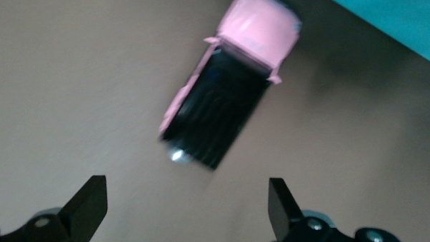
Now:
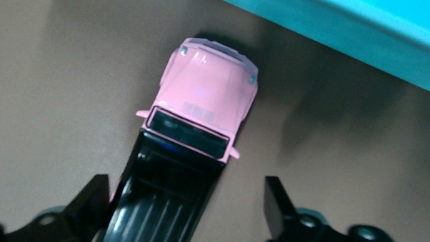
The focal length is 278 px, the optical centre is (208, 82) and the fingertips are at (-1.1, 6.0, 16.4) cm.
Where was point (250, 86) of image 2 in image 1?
[294, 32]
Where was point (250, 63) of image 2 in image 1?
[295, 15]
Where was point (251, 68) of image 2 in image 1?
[296, 18]
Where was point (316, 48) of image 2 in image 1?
[344, 14]
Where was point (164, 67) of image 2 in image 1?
[224, 12]
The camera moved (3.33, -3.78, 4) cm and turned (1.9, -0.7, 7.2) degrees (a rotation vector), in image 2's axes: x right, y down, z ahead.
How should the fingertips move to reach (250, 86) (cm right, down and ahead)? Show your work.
In image 1: (294, 32)
Lens distortion: small
Corrected for the turn = (294, 32) rotated by (-1.9, 0.7, -7.2) degrees = (291, 31)
Disparity in y = 31 - 86 = -55 px
Pixels from centre = 31 - 82 = -51 px
Depth = (focal length * move down - pixels from centre * move ahead) / disparity = (278 * (-3.78) - (-51) * 4) / (-55) = (-1050.84 - (-204)) / (-55) = -846.84 / (-55) = 15.4 cm
Right of the camera = (x - centre x) * depth / focal length = (250 - 208) * 15.4 / 278 = 2.3 cm
Down from the camera = (y - centre y) * depth / focal length = (86 - 82) * 15.4 / 278 = 0.2 cm
Offset = (right, down, depth) - fingertips = (2.3, 0.2, 15.4) - (-1.1, 6.0, 16.4) = (3.4, -5.8, -1.0) cm
Between the fingers? no
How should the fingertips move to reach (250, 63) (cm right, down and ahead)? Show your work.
In image 1: (295, 15)
Lens distortion: small
Corrected for the turn = (295, 15) rotated by (-1.9, 0.7, -7.2) degrees = (290, 14)
Disparity in y = 14 - 63 = -49 px
Pixels from centre = 14 - 82 = -68 px
Depth = (focal length * move down - pixels from centre * move ahead) / disparity = (278 * (-3.78) - (-68) * 4) / (-49) = (-1050.84 - (-272)) / (-49) = -778.84 / (-49) = 15.9 cm
Right of the camera = (x - centre x) * depth / focal length = (250 - 208) * 15.9 / 278 = 2.4 cm
Down from the camera = (y - centre y) * depth / focal length = (63 - 82) * 15.9 / 278 = -1.1 cm
Offset = (right, down, depth) - fingertips = (2.4, -1.1, 15.9) - (-1.1, 6.0, 16.4) = (3.5, -7.1, -0.5) cm
Between the fingers? no
